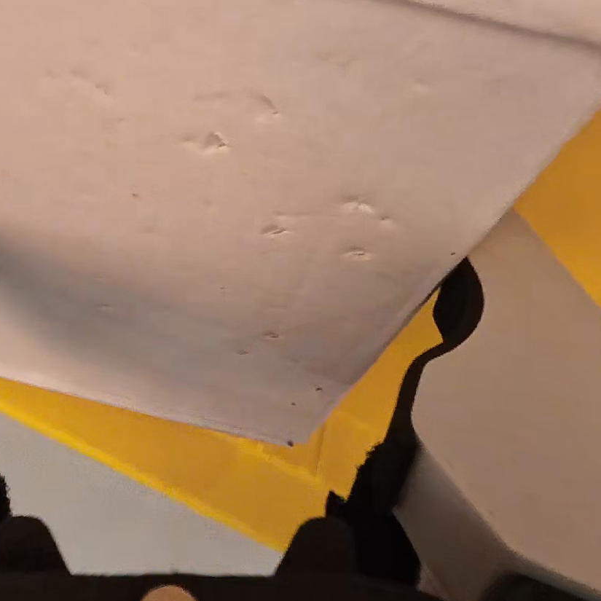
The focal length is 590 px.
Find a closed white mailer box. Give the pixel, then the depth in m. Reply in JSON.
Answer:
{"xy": [169, 45], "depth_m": 0.069}

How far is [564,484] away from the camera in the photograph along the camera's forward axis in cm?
7.5

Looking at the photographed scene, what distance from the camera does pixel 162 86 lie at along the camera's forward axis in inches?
2.95

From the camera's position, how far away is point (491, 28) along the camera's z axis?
0.067 metres

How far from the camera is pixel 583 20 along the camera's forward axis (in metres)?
0.064

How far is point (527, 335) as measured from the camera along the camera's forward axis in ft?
0.305

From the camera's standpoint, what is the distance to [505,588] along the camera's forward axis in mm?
69

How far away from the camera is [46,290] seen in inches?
4.81

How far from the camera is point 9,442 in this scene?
7.922 feet
